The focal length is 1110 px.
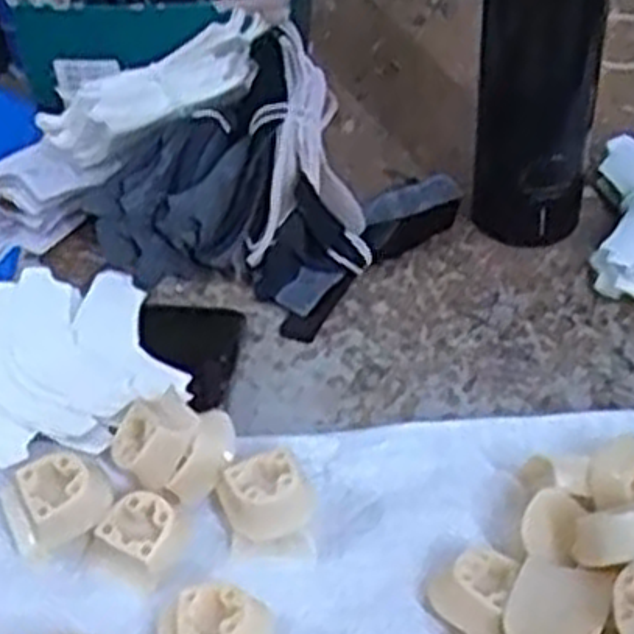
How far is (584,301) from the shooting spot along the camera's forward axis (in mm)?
605

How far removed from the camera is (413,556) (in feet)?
1.585

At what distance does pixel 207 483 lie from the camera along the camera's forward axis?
1.669 feet

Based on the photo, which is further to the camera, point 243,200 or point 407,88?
point 407,88

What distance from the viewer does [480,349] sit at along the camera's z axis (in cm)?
58.5

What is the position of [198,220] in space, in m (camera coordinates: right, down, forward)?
(-0.064, -0.052, 0.613)

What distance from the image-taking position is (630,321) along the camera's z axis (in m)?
0.594

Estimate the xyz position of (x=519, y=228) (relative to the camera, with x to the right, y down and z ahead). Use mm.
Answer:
(117, -51, 636)

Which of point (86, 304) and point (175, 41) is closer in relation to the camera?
point (86, 304)

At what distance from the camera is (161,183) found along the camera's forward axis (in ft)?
1.991

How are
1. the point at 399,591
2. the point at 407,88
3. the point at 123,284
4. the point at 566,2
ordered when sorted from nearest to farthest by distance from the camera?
the point at 399,591
the point at 566,2
the point at 123,284
the point at 407,88

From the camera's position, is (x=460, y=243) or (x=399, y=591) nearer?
(x=399, y=591)

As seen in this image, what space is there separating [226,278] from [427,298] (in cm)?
11.3

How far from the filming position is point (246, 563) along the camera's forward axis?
1.608 ft

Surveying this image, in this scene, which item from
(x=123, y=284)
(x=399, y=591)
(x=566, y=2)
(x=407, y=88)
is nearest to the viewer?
(x=399, y=591)

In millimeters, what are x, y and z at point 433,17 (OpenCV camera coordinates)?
(87, -222, 833)

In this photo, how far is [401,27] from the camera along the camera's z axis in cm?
83.8

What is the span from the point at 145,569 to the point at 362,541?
9.6cm

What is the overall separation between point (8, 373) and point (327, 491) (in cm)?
17.5

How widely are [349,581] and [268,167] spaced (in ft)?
0.780

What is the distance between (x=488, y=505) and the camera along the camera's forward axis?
50.4 centimetres

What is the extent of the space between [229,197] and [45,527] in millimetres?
222

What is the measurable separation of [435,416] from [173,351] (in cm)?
14.0
